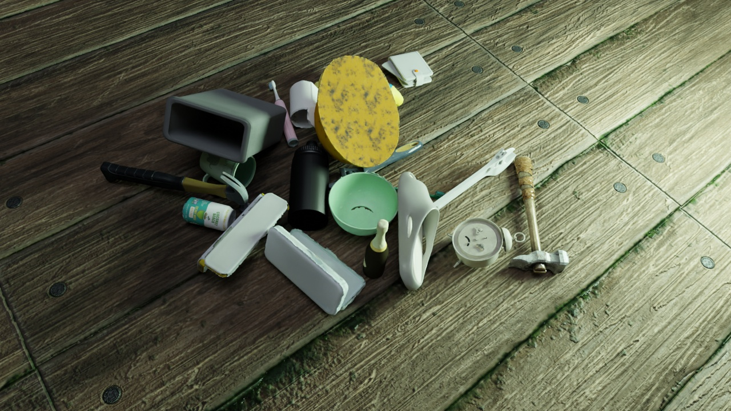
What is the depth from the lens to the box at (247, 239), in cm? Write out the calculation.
Opposite edges: (276, 195), (204, 272)
Physical size across the line of sight ≈ 21.6 cm
Size in the image = √((276 - 204)² + (272 - 195)²) = 105 px
Focal length ≈ 520 px
Distance = focal length × physical size / size in the image = 520 × 21.6 / 105 = 107.0 cm
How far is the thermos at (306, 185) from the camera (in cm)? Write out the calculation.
Opposite edges: (310, 140), (307, 230)
Physical size across the line of sight ≈ 19.9 cm
Size in the image = √((310 - 307)² + (230 - 140)²) = 90 px
Distance = focal length × physical size / size in the image = 520 × 19.9 / 90 = 115.0 cm
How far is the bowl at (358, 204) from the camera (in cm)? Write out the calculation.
Opposite edges: (328, 204), (397, 204)
Physical size across the line of sight ≈ 15.2 cm
Size in the image = 397 - 328 = 69 px
Distance = focal length × physical size / size in the image = 520 × 15.2 / 69 = 114.6 cm
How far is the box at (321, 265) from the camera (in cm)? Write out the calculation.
Opposite edges: (268, 231), (351, 301)
Physical size across the line of sight ≈ 22.3 cm
Size in the image = √((351 - 268)² + (301 - 231)²) = 109 px
Distance = focal length × physical size / size in the image = 520 × 22.3 / 109 = 106.4 cm
